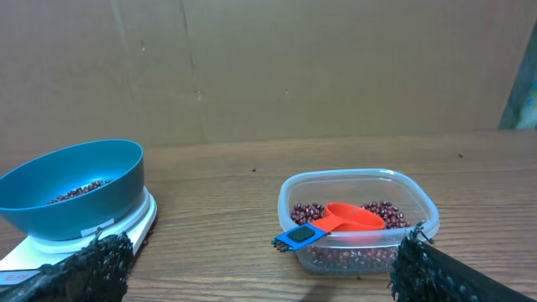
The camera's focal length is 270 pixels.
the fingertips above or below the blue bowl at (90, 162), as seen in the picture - below
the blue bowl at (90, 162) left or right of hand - left
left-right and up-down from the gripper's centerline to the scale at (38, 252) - left by 27.8 cm / down by 17.8 cm
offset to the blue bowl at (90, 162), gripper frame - left by 27.5 cm / down by 12.1 cm / forward by 29.9 cm
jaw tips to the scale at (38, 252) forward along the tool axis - 17.2 cm
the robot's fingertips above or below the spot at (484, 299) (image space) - above
